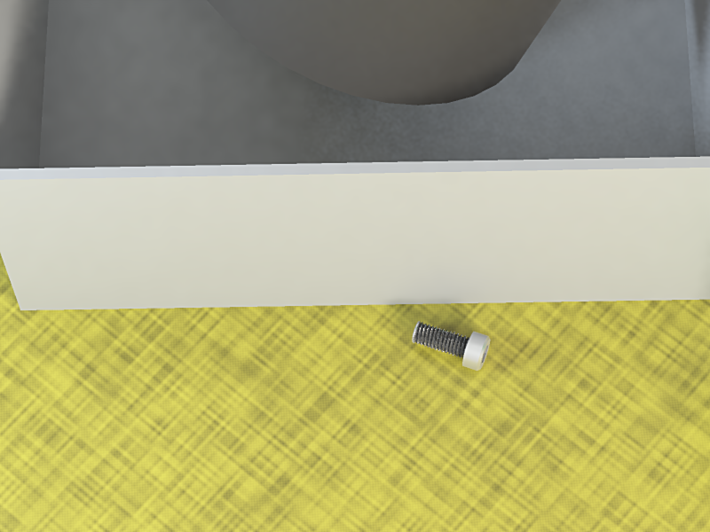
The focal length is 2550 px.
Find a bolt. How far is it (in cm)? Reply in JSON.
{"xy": [453, 344], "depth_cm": 107.8}
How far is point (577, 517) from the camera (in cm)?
105.4
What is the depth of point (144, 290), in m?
1.09
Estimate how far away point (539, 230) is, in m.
1.04
